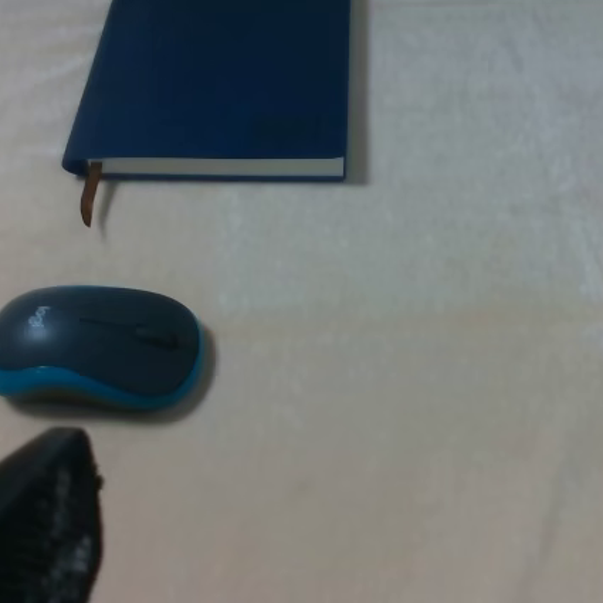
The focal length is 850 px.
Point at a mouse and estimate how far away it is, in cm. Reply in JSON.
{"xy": [124, 348], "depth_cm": 38.0}
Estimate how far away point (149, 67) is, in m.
0.523
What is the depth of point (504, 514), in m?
0.375
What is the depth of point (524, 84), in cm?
55.3
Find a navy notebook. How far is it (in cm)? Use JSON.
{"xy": [219, 77], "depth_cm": 51.8}
